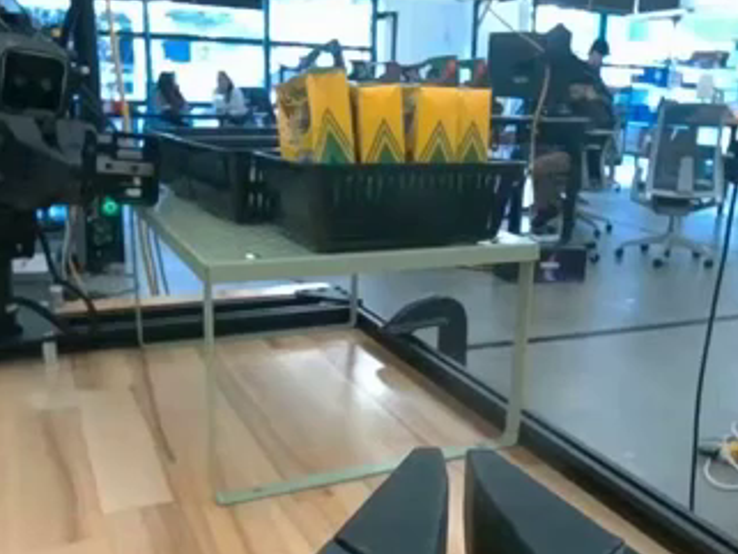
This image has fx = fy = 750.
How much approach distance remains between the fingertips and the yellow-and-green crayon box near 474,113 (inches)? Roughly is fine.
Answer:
About 16 in.
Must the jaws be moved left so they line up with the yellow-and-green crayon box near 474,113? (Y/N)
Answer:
N.
